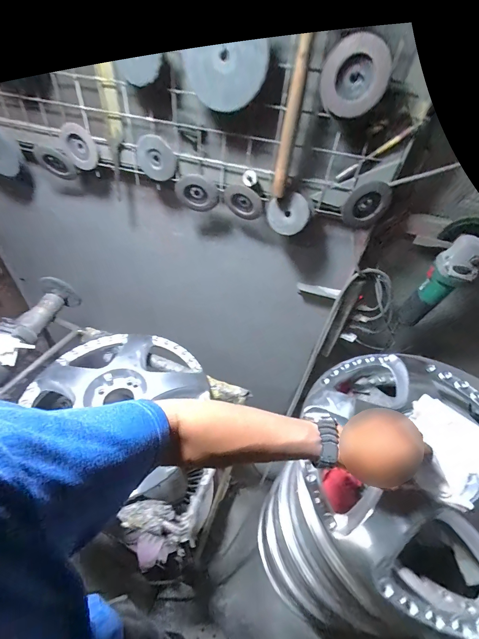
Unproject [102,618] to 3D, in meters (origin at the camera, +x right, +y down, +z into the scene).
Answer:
(-0.191, 0.415, 0.392)

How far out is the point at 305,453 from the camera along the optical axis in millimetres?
361

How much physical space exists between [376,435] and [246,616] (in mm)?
1011

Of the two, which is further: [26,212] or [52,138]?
[26,212]

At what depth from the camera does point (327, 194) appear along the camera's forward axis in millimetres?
596

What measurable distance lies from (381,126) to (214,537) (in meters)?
1.385

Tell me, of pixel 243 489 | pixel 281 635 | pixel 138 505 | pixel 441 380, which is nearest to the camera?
pixel 138 505

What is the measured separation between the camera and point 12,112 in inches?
25.45

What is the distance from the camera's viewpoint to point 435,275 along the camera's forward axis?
1.993ft

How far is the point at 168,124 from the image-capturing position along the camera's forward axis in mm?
635

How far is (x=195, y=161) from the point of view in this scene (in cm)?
64.2

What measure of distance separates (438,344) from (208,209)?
0.731 metres

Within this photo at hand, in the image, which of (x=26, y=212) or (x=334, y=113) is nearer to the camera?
(x=334, y=113)

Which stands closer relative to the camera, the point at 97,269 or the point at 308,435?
the point at 308,435

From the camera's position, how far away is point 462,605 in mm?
437

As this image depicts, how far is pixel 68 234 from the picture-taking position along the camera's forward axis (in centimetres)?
101.7

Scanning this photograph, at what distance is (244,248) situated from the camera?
2.551ft

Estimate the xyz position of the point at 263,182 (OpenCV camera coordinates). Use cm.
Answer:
(5.2, -29.5, 60.6)

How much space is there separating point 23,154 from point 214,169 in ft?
1.591

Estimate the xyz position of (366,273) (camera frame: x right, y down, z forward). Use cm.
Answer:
(30.8, -11.2, 68.4)

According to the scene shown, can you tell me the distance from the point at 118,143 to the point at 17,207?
479 mm

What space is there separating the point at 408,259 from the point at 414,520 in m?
0.564

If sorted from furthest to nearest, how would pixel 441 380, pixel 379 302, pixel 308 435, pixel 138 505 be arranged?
pixel 379 302 → pixel 441 380 → pixel 138 505 → pixel 308 435
